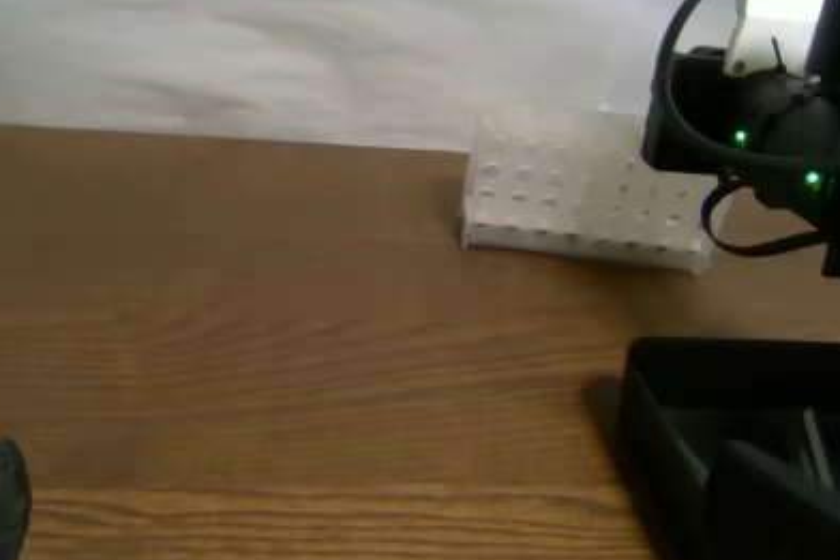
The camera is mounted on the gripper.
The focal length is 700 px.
Quick one: lateral offset from the jaws to the tray at x=826, y=462? [m]
Answer:
That's 0.220 meters right.
0.1 meters forward along the gripper axis — would that still leave it short of the tray at x=826, y=462?
Answer:
Yes
